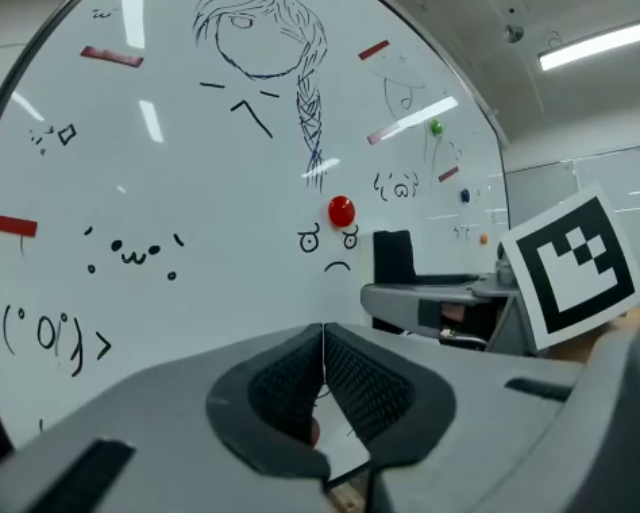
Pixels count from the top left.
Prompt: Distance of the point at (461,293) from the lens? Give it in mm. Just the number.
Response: 117

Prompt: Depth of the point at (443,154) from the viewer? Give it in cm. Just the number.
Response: 31.1

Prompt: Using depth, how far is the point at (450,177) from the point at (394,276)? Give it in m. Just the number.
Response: 0.277

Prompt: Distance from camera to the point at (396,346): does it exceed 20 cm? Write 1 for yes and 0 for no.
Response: 0

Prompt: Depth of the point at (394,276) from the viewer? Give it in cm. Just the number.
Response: 18.2

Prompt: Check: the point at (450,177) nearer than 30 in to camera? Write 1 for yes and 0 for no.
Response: 1

